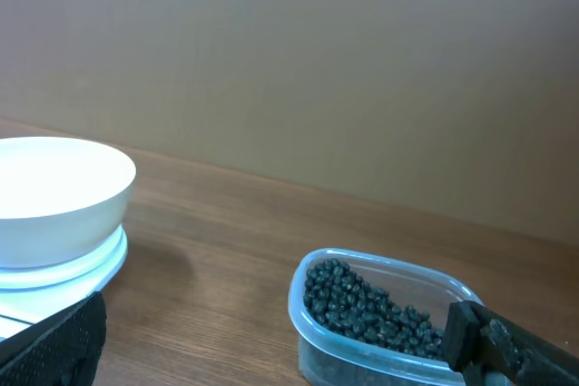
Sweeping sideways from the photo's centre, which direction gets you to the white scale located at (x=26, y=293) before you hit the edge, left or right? left
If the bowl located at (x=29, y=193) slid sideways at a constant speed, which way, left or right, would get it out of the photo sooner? left
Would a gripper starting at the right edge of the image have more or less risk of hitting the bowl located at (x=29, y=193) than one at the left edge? less
